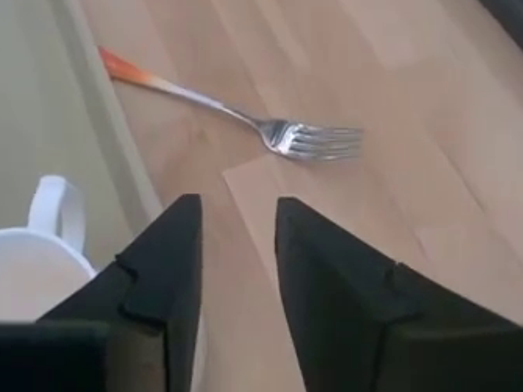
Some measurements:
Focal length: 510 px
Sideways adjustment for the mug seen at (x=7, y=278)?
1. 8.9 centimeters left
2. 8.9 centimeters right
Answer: 1
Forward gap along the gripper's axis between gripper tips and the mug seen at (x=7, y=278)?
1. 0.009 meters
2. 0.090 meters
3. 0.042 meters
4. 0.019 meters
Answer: 2
